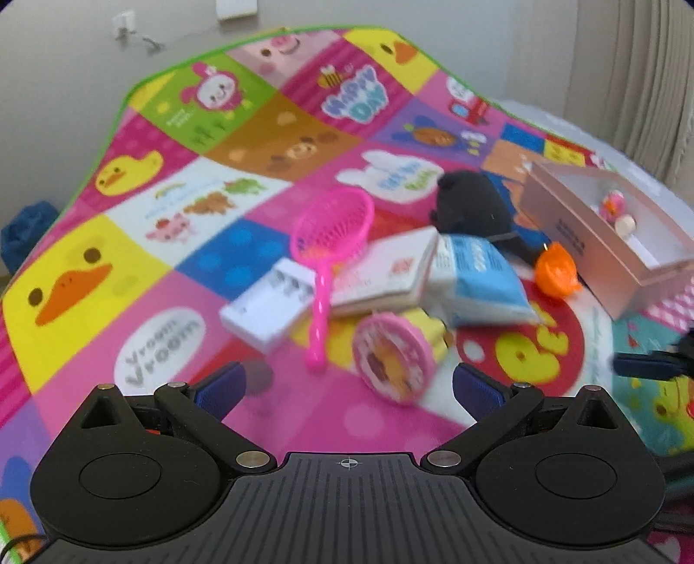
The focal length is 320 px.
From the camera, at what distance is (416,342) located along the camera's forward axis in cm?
16.5

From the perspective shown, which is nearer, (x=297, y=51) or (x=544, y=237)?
(x=544, y=237)

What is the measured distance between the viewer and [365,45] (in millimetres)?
555

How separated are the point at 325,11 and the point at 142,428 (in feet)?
4.016

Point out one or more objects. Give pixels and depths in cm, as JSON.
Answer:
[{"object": "pink box", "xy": [581, 247], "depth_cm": 26.5}, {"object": "black plush", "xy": [472, 201], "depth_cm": 26.8}, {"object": "orange toy", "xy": [557, 270], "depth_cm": 25.2}, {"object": "blue-and-white packet", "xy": [482, 282], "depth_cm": 20.8}, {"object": "play mat", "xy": [143, 277], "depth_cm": 27.7}]

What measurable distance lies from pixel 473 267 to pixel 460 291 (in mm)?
21

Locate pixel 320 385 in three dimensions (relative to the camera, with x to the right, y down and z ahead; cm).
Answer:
(-1.7, 6.7, 20.1)

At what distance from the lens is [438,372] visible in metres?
0.208

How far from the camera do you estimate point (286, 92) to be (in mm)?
528

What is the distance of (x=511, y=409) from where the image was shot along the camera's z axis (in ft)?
0.257

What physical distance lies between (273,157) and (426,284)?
37.4cm

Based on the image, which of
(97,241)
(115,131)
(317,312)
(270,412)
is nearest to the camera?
(270,412)

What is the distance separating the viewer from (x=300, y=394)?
0.643ft

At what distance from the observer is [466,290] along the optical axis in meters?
0.211

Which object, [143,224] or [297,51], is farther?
[297,51]

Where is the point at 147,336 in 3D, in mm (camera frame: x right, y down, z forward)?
(-165, 45, 226)

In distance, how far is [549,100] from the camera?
1115mm

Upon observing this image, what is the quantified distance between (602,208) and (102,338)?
619mm
